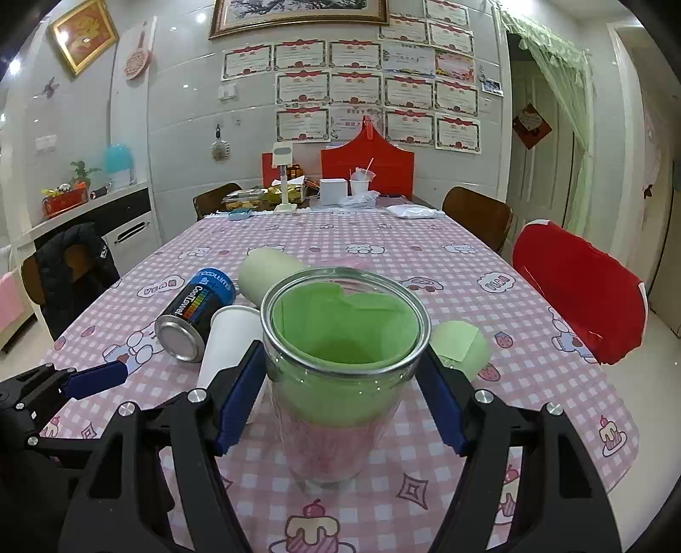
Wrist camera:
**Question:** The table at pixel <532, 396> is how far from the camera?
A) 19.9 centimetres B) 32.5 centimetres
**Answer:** A

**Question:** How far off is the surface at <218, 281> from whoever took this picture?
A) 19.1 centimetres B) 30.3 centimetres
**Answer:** B

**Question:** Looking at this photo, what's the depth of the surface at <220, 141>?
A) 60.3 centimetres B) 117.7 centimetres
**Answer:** B

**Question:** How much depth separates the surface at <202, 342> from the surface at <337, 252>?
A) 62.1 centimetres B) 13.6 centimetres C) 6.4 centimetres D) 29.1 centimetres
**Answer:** D

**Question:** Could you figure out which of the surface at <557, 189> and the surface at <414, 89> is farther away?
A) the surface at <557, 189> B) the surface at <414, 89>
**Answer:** A

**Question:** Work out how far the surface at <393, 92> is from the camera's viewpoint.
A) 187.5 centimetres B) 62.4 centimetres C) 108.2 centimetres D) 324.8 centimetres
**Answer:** C

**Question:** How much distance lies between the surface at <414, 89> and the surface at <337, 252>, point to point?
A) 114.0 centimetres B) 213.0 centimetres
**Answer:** A

